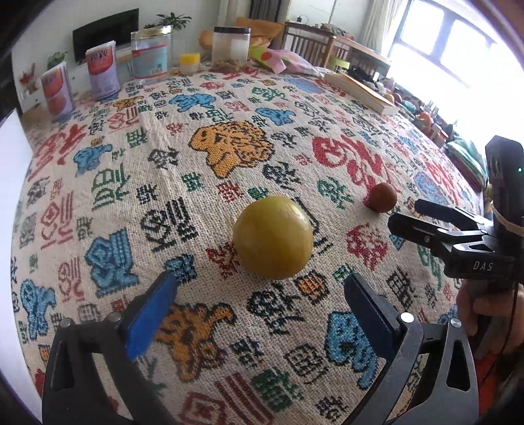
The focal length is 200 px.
- If the brown fruit @ (382, 198) were perfectly sharp in this shot, would any blur on the yellow fruit @ (272, 237) come from it being in front of the focus or behind the focus? Format: JSON
- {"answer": "in front of the focus"}
- A gripper starting at the camera moves straight at a fixed speed. Which of the yellow fruit @ (272, 237) or the brown fruit @ (382, 198) takes less time to reach? Format: JSON
- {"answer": "the yellow fruit"}
- Dragging a cursor across the photo from the right edge to the left edge, which would it pass first, the yellow fruit @ (272, 237) or the brown fruit @ (382, 198)? Format: JSON
- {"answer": "the brown fruit"}
- Seen by the camera, which item is not farther left, the yellow fruit @ (272, 237) or the brown fruit @ (382, 198)? Format: JSON
- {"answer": "the brown fruit"}
